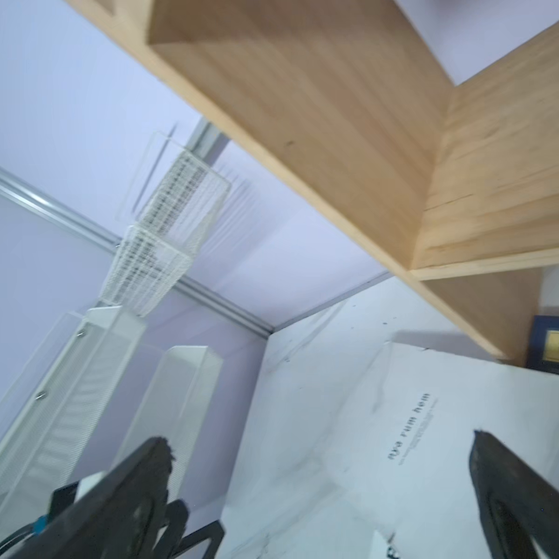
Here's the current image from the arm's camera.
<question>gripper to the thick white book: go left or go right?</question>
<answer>right</answer>
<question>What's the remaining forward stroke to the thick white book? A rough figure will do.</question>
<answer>0.15 metres</answer>
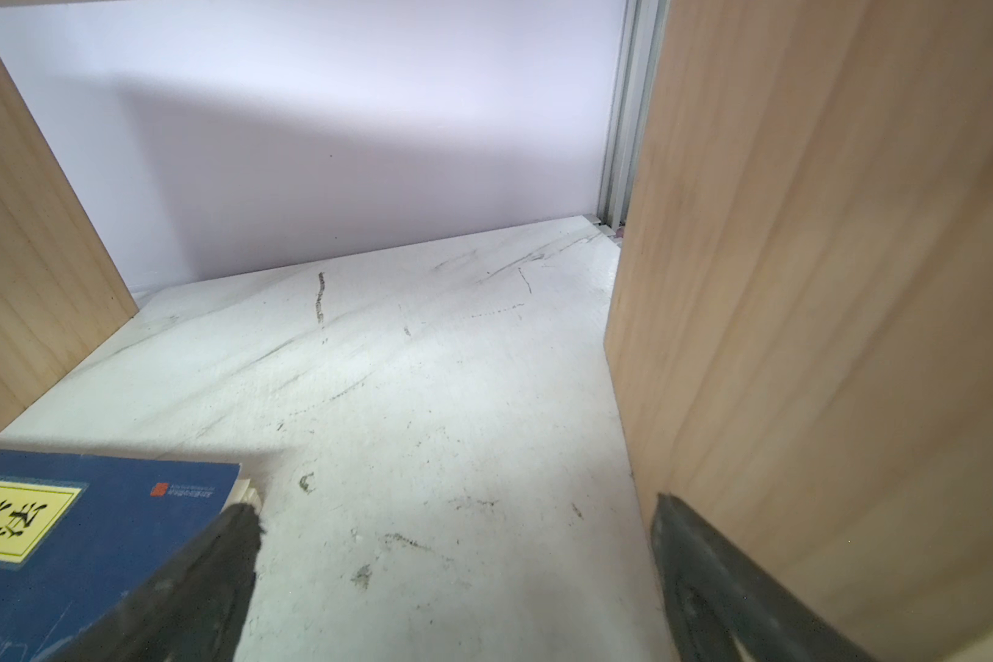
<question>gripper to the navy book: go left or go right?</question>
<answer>left</answer>
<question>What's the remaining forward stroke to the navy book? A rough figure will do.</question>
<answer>0.05 metres</answer>
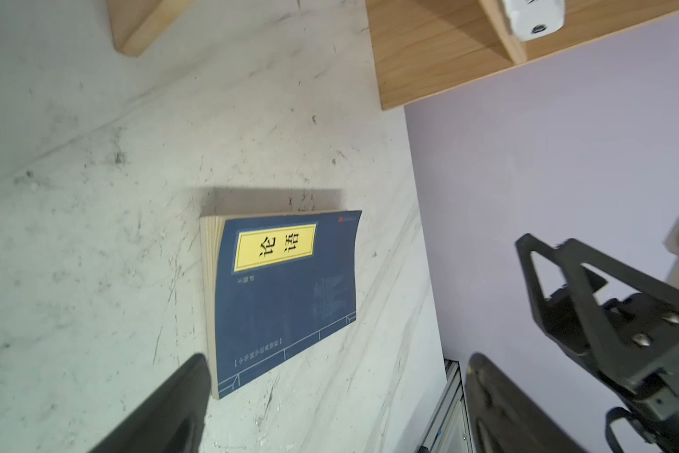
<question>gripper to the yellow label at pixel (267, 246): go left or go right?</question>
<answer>left</answer>
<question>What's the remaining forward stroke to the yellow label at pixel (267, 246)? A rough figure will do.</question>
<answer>0.16 metres</answer>
